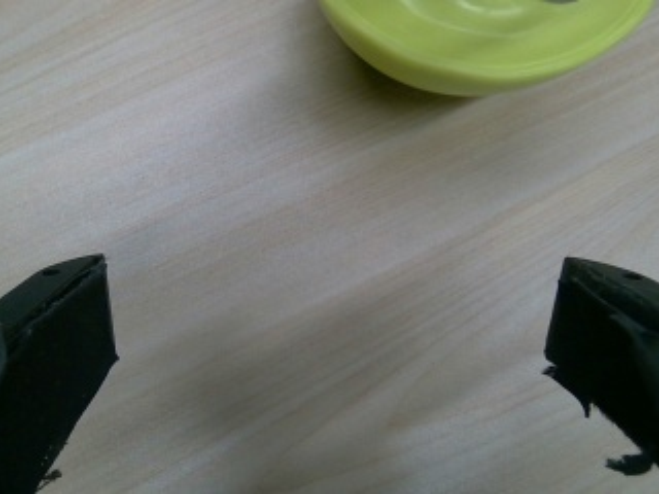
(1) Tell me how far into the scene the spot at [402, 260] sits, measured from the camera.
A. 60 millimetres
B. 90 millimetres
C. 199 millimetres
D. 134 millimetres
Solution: D
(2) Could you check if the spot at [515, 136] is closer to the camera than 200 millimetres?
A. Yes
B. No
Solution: A
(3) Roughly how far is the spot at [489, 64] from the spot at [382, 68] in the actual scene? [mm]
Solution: 25 millimetres.
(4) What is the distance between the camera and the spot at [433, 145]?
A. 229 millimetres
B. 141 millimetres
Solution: B
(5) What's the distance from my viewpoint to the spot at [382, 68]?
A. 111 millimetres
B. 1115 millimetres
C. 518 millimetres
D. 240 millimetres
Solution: A
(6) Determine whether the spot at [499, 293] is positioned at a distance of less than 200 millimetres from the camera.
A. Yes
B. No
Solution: A
